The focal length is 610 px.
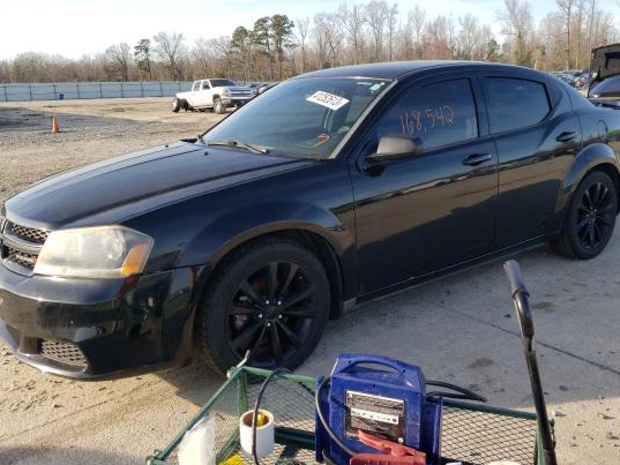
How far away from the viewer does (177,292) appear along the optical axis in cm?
279

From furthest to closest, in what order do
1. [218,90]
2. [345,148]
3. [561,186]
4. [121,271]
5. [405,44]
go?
[405,44] → [218,90] → [561,186] → [345,148] → [121,271]

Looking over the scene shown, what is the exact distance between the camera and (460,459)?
2268 millimetres

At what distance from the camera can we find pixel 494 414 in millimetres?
2144

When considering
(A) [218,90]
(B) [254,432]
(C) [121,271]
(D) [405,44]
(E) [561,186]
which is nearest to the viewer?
(B) [254,432]

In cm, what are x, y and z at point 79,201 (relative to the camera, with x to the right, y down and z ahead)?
(-115, -16, 308)

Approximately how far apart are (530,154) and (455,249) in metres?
0.99

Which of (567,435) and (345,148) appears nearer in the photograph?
(567,435)

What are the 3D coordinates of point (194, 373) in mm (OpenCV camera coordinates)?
(-635, 774, 3399)

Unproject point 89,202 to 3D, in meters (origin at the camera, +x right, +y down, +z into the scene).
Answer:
(-1.09, -0.15, 3.04)

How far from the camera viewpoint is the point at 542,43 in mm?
73447

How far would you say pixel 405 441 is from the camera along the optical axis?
78.6 inches

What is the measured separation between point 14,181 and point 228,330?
7.86m

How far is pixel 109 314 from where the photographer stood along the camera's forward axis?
2.69 m

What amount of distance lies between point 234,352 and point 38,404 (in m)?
1.04

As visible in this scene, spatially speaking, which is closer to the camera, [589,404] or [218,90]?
[589,404]

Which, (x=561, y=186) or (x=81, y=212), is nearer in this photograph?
(x=81, y=212)

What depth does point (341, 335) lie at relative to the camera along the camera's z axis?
12.4 feet

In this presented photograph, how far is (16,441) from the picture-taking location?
283 cm

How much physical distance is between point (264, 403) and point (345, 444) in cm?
78

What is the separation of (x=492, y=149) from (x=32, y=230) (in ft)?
9.31

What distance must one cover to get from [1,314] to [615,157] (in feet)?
15.2

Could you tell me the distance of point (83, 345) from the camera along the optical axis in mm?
2718
